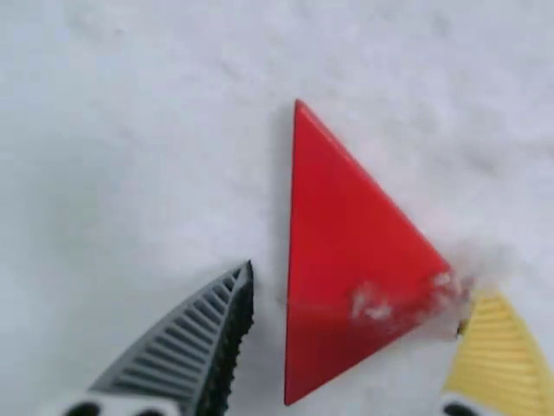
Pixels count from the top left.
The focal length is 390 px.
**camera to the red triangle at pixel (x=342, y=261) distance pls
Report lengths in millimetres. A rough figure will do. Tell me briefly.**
About 105 mm from the camera.

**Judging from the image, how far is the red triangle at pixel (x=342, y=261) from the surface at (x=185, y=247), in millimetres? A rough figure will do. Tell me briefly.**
~48 mm

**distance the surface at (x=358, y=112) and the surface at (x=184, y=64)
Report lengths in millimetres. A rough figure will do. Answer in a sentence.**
They're about 45 mm apart.

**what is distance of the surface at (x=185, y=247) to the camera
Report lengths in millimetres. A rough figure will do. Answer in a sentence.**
It's roughly 119 mm from the lens.

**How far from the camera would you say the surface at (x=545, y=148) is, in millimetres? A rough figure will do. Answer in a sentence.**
The depth is 96 mm.

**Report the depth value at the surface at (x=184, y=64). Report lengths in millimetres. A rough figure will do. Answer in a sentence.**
It's about 99 mm away.

